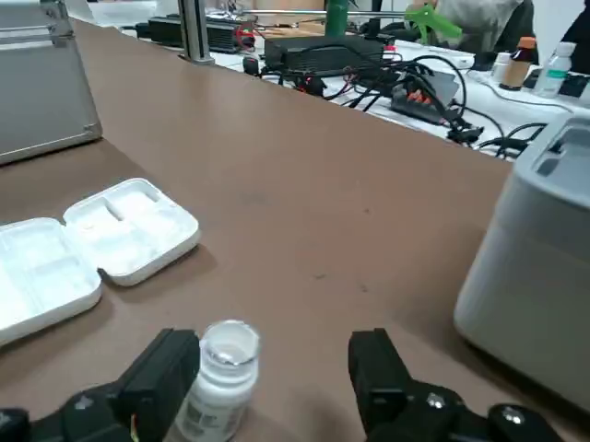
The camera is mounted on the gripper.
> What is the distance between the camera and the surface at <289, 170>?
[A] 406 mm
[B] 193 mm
A
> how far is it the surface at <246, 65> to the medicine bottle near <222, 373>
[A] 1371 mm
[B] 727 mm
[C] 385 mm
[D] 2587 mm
B
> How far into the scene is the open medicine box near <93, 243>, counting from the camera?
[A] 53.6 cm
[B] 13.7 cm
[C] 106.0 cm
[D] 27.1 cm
D
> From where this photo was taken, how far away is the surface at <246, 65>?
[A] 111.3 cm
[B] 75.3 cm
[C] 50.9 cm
B
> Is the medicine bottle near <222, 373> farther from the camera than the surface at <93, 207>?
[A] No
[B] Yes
A
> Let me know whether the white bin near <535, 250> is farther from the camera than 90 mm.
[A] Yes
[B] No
A
